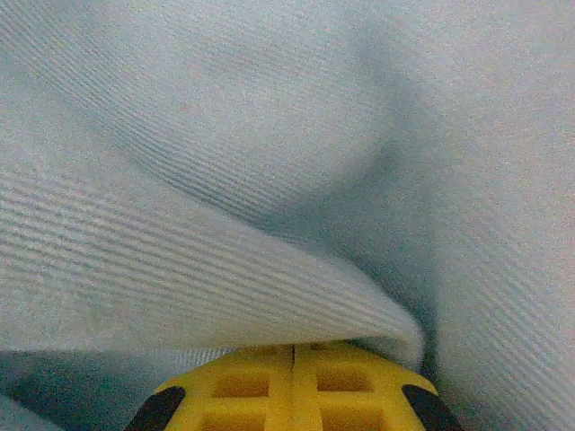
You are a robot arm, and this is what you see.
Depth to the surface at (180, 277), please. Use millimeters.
62 millimeters
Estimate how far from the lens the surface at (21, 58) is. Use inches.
4.6 inches
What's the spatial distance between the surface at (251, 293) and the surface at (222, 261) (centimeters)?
0.8 centimeters
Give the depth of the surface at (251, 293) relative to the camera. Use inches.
2.5 inches
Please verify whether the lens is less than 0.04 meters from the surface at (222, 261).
no
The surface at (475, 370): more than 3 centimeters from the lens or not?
yes
